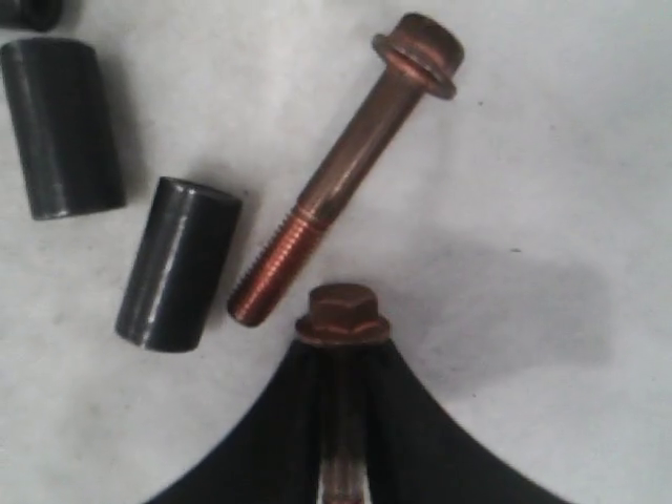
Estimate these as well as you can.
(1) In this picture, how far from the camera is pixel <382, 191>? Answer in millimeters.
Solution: It's roughly 114 mm from the lens.
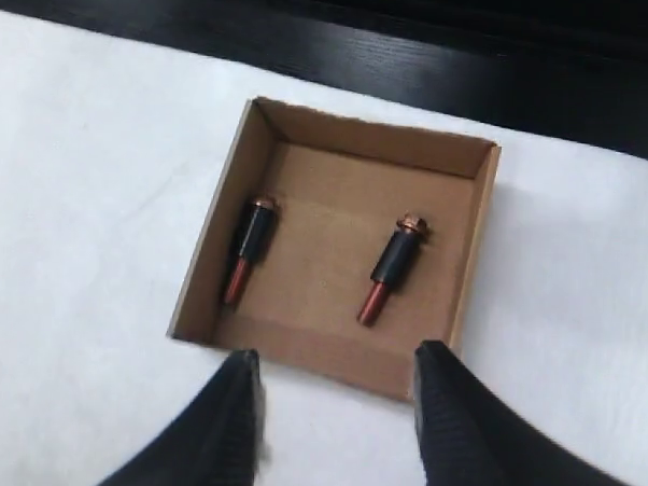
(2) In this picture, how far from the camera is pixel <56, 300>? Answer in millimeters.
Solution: It's roughly 361 mm from the lens.
